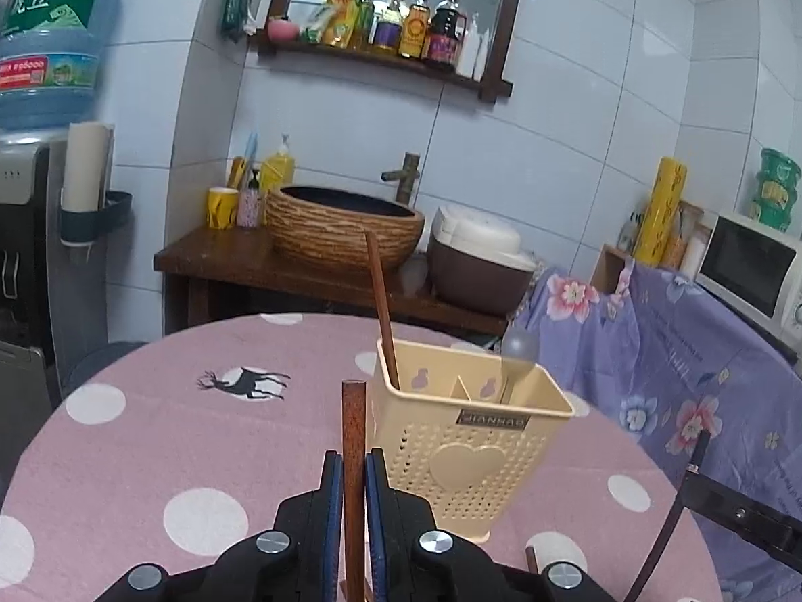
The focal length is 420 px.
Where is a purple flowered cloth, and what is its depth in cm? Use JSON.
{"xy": [655, 352], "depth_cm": 91.2}
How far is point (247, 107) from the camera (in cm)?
105.1
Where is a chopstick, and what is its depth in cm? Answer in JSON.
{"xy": [388, 346], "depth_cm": 29.1}
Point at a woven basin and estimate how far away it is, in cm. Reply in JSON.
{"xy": [317, 224], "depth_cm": 82.2}
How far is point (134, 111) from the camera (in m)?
0.705
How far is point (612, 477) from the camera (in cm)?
45.1
